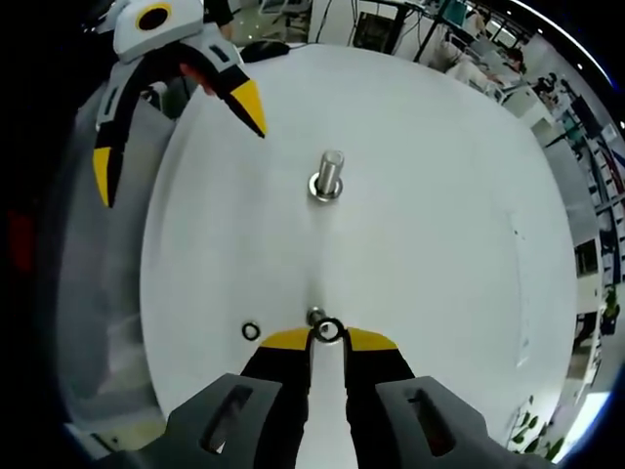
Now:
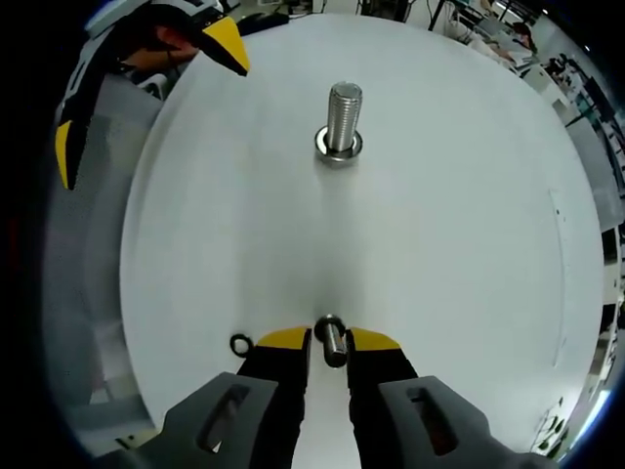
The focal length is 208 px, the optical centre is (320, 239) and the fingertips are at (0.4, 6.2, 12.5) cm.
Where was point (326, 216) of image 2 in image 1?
[315, 241]
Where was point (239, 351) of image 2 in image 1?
[249, 336]
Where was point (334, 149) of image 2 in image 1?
[321, 191]
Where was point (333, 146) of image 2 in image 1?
[321, 189]
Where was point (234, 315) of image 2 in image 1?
[241, 311]
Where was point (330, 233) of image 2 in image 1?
[317, 253]
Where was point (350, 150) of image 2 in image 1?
[333, 193]
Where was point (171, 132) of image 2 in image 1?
[185, 156]
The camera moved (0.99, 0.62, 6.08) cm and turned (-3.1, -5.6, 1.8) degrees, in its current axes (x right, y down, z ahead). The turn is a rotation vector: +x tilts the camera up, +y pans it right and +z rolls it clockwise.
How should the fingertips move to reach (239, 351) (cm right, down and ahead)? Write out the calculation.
In image 1: (249, 336)
Lens distortion: too large to triangulate
Depth by eye ≈ 12.6 cm
Right of the camera ≈ -5.9 cm
Down from the camera ≈ 8.1 cm
From the fingertips = (right, down, depth) − fingertips = (-5.9, 8.1, 12.6) − (0.4, 6.2, 12.5) = (-6.3, 1.9, 0.1) cm
Between the fingers? no
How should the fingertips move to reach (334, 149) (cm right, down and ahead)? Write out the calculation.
In image 1: (321, 191)
Lens distortion: too large to triangulate
Depth by eye ≈ 13.9 cm
Right of the camera ≈ 1.0 cm
Down from the camera ≈ -6.5 cm
From the fingertips = (right, down, depth) − fingertips = (1.0, -6.5, 13.9) − (0.4, 6.2, 12.5) = (0.6, -12.7, 1.4) cm
Between the fingers? no
